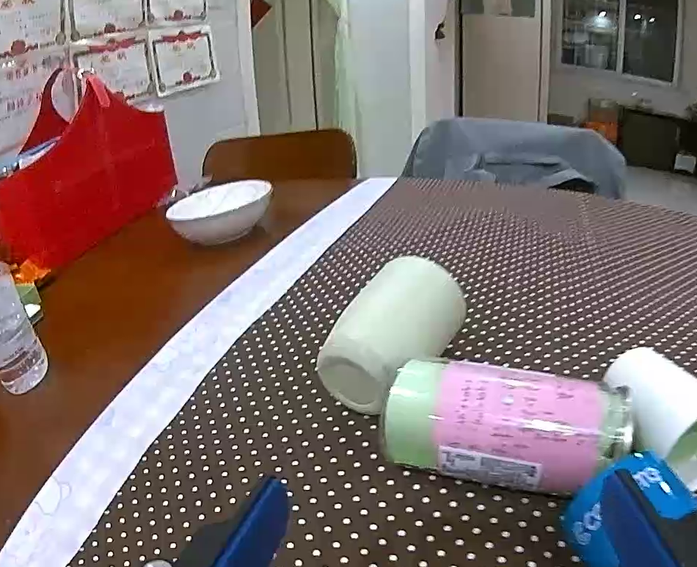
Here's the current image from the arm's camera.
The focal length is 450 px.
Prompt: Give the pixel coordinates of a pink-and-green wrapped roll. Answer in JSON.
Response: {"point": [505, 429]}

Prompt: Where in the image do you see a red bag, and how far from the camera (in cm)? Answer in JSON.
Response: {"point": [79, 175], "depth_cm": 73.1}

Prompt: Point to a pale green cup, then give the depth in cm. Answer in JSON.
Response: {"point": [395, 330], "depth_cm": 29.3}

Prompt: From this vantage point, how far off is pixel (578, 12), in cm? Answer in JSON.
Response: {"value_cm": 383.3}

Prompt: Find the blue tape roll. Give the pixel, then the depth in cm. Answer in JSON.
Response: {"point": [588, 530], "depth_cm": 16.4}

